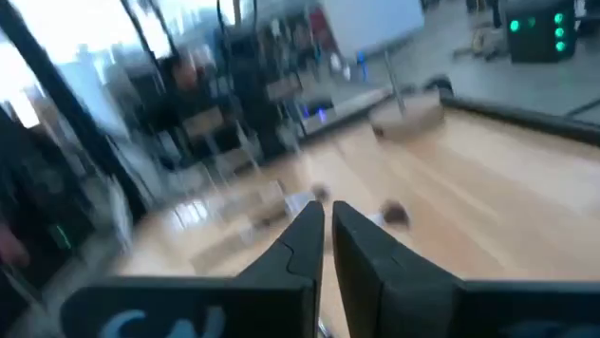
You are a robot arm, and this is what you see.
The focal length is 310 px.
nearer item, the point at <317, 271> vs the point at <197, 234>: point at <317, 271>
lens-to-point at <537, 197> distance (centimeters): 32.1
extra camera distance the point at <487, 67> compared to the point at <372, 167> (centimeters): 257.6
